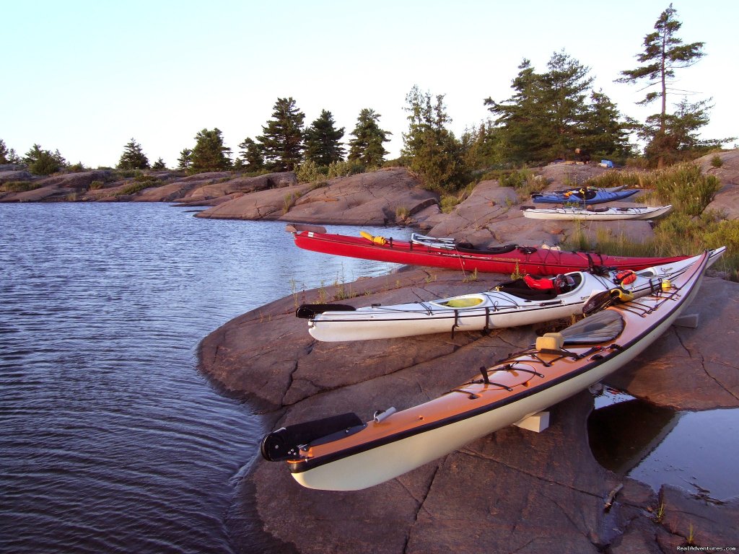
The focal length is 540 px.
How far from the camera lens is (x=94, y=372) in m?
6.40

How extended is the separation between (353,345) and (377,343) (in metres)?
0.27

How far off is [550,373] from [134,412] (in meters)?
3.98

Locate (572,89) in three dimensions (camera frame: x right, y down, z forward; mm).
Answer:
(11016, -10194, 29312)

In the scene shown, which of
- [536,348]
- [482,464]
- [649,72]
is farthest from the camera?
[649,72]

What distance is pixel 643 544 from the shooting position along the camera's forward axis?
3.15m

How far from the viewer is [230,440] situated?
4.83 meters

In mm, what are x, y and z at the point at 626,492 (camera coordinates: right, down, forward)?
(1753, 1472, 3693)

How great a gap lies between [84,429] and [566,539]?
14.1ft

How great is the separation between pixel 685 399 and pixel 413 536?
3.30 meters

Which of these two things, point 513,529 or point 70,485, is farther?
point 70,485

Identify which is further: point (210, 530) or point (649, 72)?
point (649, 72)

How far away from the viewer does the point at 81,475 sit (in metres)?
4.34

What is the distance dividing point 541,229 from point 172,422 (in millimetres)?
10178

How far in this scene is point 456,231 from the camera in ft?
52.9

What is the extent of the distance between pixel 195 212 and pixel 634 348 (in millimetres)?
28063

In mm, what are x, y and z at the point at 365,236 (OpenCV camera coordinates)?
(-75, -774, 10266)

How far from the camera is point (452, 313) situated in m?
6.03

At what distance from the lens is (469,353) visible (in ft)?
19.3

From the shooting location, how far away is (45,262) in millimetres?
12977

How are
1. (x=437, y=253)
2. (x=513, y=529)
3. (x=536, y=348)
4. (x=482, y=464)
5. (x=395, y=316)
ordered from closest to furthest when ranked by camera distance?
1. (x=513, y=529)
2. (x=482, y=464)
3. (x=536, y=348)
4. (x=395, y=316)
5. (x=437, y=253)

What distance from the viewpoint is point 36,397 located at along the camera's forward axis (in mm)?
5715

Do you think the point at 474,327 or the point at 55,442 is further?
the point at 474,327
